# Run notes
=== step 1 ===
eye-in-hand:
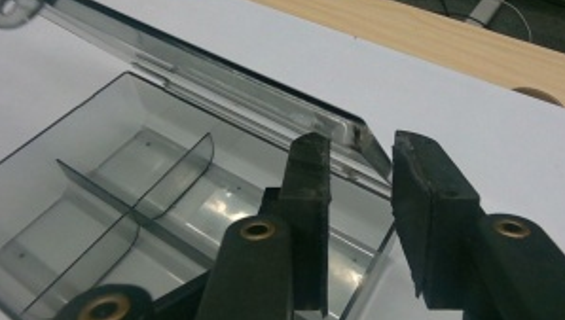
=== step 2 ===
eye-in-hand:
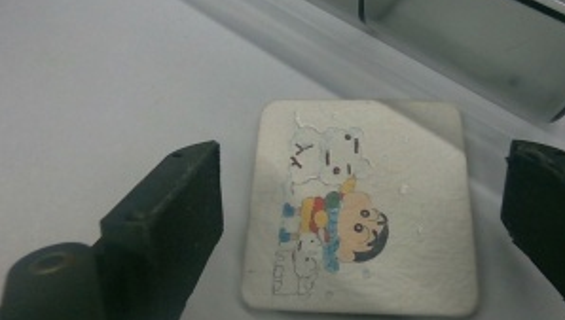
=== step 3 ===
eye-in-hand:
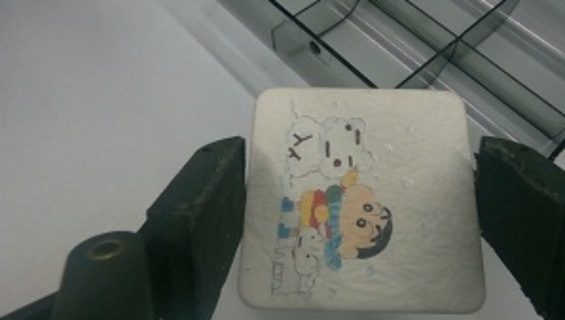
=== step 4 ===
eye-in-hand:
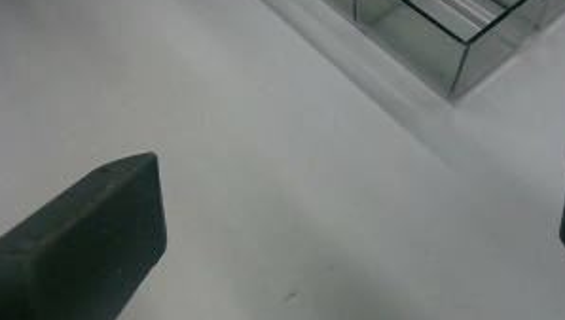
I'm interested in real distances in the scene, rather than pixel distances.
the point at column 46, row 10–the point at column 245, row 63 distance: 0.130 m
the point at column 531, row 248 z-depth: 0.148 m
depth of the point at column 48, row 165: 0.199 m
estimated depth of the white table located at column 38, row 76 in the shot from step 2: 0.147 m
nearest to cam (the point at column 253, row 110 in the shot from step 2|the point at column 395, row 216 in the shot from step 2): the point at column 395, row 216 in the shot from step 2
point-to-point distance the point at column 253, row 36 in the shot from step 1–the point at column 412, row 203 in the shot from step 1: 0.282 m
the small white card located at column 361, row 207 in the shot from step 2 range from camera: 0.106 m
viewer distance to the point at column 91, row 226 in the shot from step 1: 0.239 m
